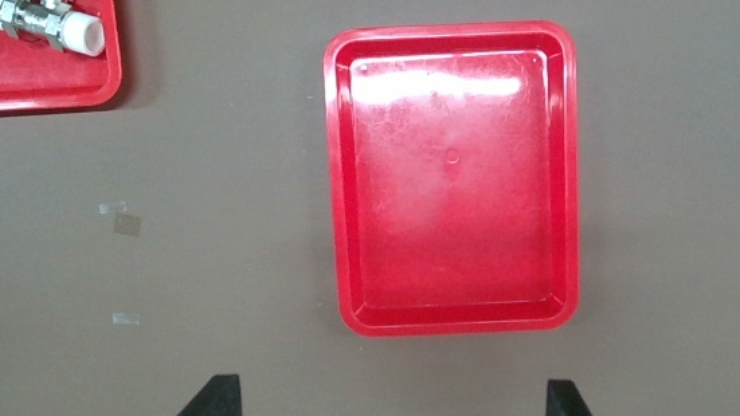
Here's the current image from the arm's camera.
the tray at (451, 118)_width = 26 cm
